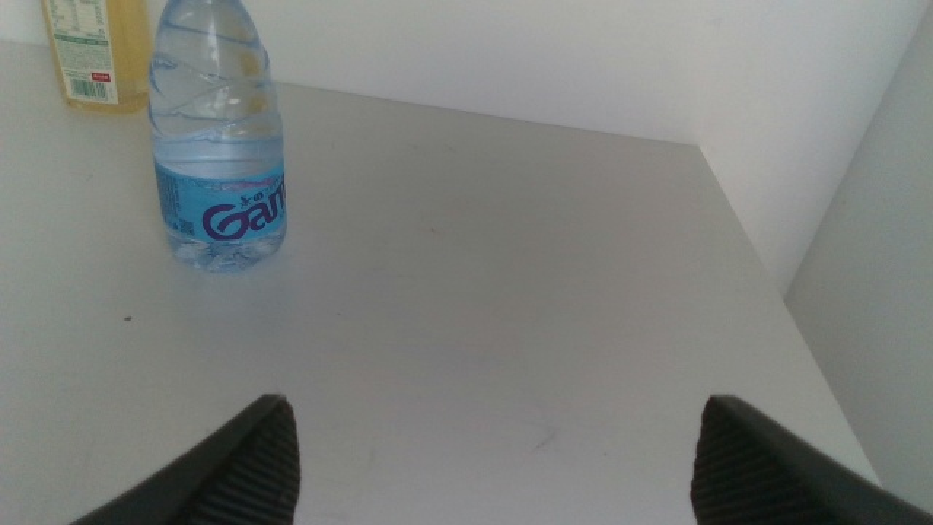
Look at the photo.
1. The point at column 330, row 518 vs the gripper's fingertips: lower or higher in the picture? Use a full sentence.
In the picture, the point at column 330, row 518 appears lower than the gripper's fingertips.
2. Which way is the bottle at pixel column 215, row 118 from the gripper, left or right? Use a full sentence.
To grasp the bottle at pixel column 215, row 118, the jaws have to slide left.
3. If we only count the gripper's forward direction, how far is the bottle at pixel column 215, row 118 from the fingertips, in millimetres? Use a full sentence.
Depth-wise, along the approach, the bottle at pixel column 215, row 118 lies in front of the fingers by 221 mm.
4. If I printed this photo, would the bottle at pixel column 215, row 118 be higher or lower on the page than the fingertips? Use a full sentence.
In the photo, the bottle at pixel column 215, row 118 appears higher than the fingertips.
